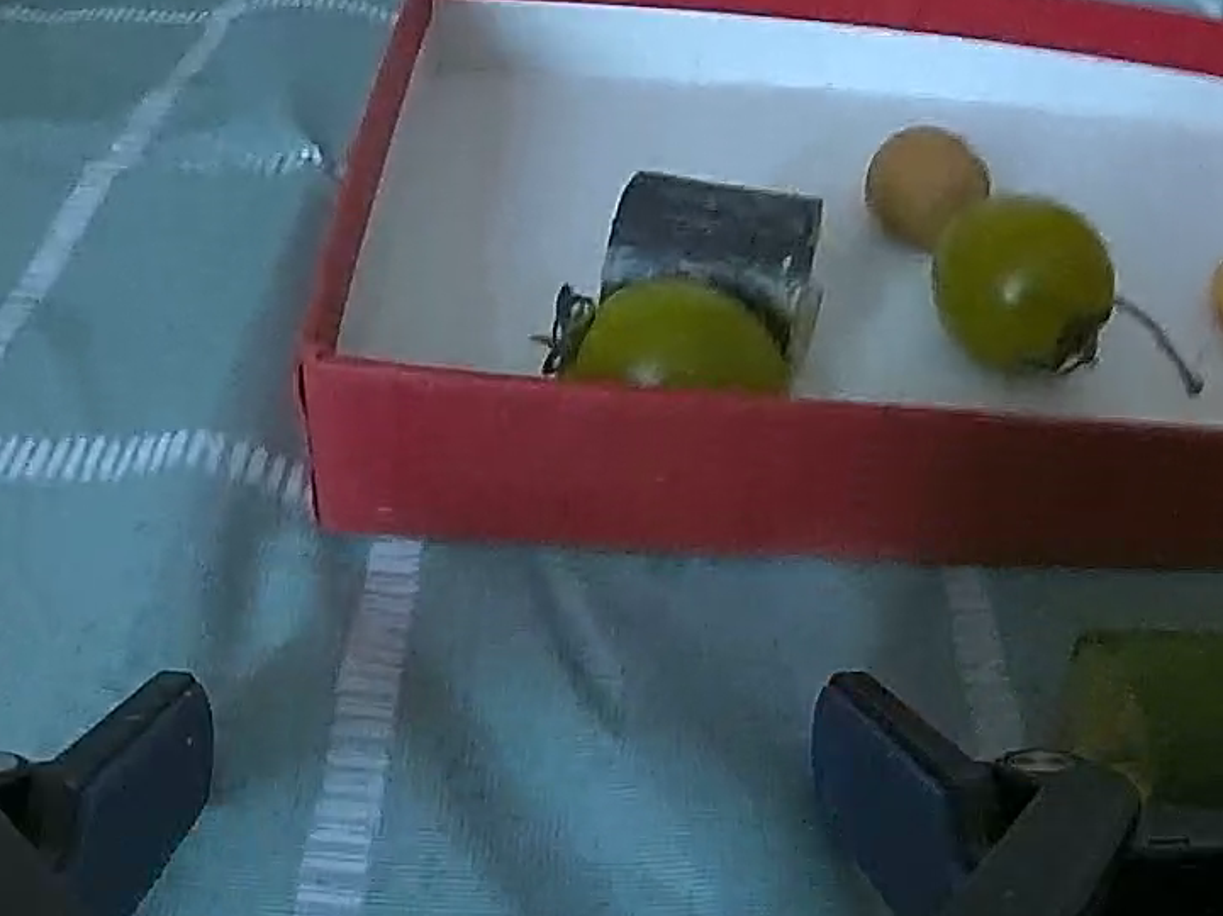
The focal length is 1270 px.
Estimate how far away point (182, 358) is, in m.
0.235
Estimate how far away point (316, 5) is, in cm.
38.4
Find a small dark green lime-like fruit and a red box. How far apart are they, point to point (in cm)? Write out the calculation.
Small dark green lime-like fruit: at (655, 329), depth ≈ 18.9 cm
Red box: at (457, 452), depth ≈ 18.5 cm
Offset across the image ≈ 3.4 cm
Depth offset = 18.9 − 18.5 = 0.4 cm
Straight-line distance = √(offset across the image² + depth offset²) = √(3.4² + 0.4²) = 3.4 cm
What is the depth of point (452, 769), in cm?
16.4
